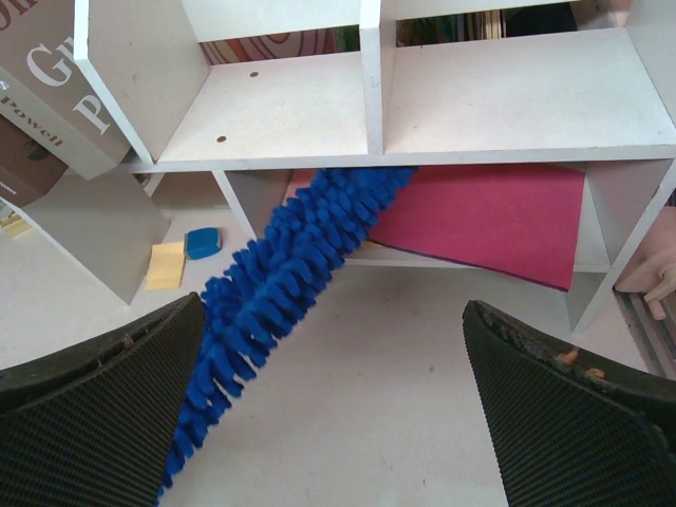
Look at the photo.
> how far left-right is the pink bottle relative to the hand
328mm right.
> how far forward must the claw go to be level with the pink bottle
187mm.
